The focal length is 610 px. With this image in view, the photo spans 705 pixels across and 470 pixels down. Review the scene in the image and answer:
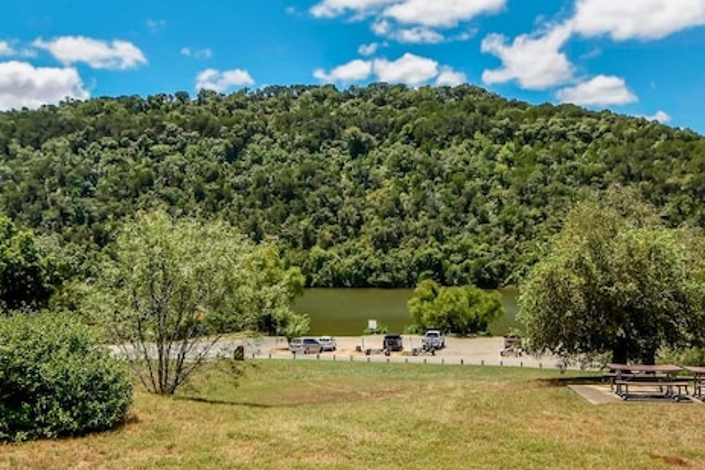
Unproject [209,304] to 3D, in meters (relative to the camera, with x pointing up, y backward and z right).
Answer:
(-1.96, -16.87, -3.97)

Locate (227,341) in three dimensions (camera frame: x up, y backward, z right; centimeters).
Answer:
(-382, -2156, -444)

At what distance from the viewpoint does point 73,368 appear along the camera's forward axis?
992 centimetres

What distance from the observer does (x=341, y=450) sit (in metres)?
9.11

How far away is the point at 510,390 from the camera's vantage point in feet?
54.0

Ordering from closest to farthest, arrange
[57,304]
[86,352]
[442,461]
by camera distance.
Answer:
[442,461] < [86,352] < [57,304]

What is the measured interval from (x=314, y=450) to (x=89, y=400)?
389 cm

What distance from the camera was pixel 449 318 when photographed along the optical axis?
2416 inches

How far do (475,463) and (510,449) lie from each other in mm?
1068

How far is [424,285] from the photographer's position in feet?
213

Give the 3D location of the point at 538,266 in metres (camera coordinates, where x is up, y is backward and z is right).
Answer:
(-1.04, -19.38, 5.99)

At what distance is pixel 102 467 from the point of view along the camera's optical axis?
8039 mm

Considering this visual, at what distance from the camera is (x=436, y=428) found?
1075 cm

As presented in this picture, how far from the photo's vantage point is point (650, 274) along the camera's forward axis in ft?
59.6

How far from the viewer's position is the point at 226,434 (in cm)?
998

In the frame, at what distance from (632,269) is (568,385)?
4209 mm

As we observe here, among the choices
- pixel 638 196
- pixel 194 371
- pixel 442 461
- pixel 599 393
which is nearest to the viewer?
pixel 442 461

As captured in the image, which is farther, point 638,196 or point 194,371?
point 638,196

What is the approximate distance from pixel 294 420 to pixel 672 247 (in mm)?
13461

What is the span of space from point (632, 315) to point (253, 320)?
1167cm

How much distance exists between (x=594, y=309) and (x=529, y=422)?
827cm

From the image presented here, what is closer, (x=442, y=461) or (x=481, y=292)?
(x=442, y=461)
